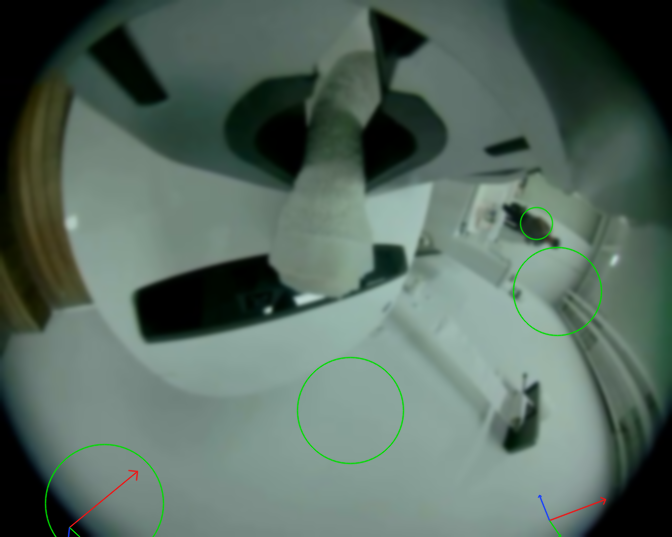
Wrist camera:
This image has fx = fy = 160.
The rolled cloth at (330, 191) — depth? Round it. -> 6 centimetres
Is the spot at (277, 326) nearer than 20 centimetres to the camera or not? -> yes
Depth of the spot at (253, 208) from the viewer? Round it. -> 10 centimetres
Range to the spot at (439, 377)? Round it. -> 37 centimetres
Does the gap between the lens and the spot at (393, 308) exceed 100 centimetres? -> no
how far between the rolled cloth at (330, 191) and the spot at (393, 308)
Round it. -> 62 centimetres
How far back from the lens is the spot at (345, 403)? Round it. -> 28 centimetres
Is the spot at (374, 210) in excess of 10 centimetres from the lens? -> yes
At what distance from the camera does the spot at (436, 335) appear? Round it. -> 43 centimetres
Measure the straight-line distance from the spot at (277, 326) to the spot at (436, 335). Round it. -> 50 centimetres
